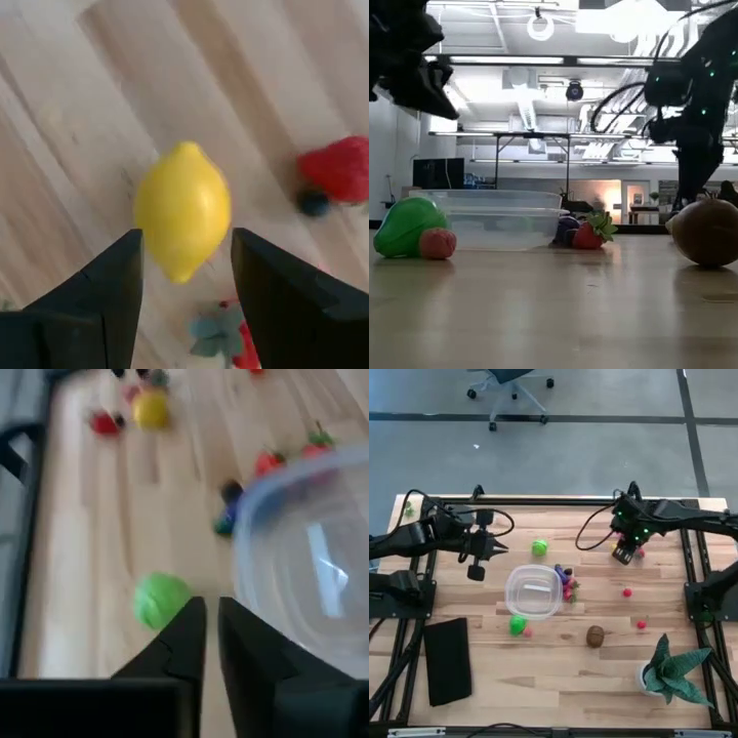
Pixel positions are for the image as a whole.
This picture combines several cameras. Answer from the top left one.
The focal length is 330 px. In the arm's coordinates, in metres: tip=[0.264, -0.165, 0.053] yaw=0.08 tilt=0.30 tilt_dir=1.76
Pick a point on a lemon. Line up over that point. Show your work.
Lemon: at (184, 209)
Spot straight below the gripper: (188, 229)
Gap right in the picture: about -0.001 m
Gap up in the picture: about 0.007 m
Picture right, in the arm's axes = (cos(yaw), sin(yaw)) = (cos(0.08), sin(0.08)) = (0.997, 0.080)
Picture up, in the arm's axes = (-sin(yaw), cos(yaw)) = (-0.080, 0.997)
Move = gap right * picture right + gap up * picture up = -0.001 * (0.997, 0.080) + 0.007 * (-0.080, 0.997) = (-0.002, 0.007) m
New position = tip + move = (0.264, -0.165) + (-0.002, 0.007) = (0.262, -0.158) m
Distance to move = sqrt((-0.002)^2 + 0.007^2) = 0.007 m
Already lined up (within 0.02 m)? 0.007 < 0.02, so yes
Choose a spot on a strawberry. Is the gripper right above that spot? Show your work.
Strawberry: at (348, 170)
Spot straight below the gripper: (188, 229)
Gap right in the picture: about 0.071 m
Gap up in the picture: about 0.022 m
Picture right, in the arm's axes = (cos(yaw), sin(yaw)) = (cos(0.08), sin(0.08)) = (0.997, 0.080)
Picture up, in the arm's axes = (-sin(yaw), cos(yaw)) = (-0.080, 0.997)
Move = gap right * picture right + gap up * picture up = 0.071 * (0.997, 0.080) + 0.022 * (-0.080, 0.997) = (0.069, 0.028) m
New position = tip + move = (0.264, -0.165) + (0.069, 0.028) = (0.333, -0.137) m
Distance to move = sqrt(0.069^2 + 0.028^2) = 0.074 m
Lined up (within 0.02 m)? 0.074 >= 0.02, so no
